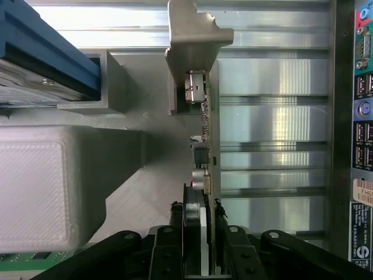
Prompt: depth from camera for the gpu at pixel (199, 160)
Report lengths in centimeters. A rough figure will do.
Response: 13 cm or so.

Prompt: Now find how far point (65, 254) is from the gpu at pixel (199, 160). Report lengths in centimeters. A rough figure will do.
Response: I'd say 14 cm.

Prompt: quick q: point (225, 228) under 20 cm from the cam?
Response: Yes.

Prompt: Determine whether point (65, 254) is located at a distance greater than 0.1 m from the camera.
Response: Yes.

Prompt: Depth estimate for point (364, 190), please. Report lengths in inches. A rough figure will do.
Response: About 7 in from the camera.

